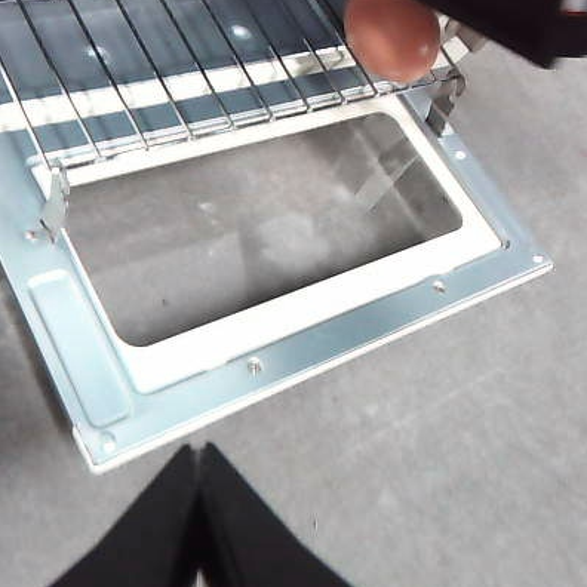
Which way and how far, horizontally and vertically, to line the fingers up with the egg?
Options: left: 90 millimeters, then down: 81 millimeters | right: 90 millimeters, then down: 81 millimeters | left: 90 millimeters, then up: 81 millimeters | right: 90 millimeters, then up: 81 millimeters
right: 90 millimeters, then up: 81 millimeters
What's the approach-axis offset to the egg from the fingertips?
Options: 358 millimeters | 236 millimeters | 156 millimeters
236 millimeters
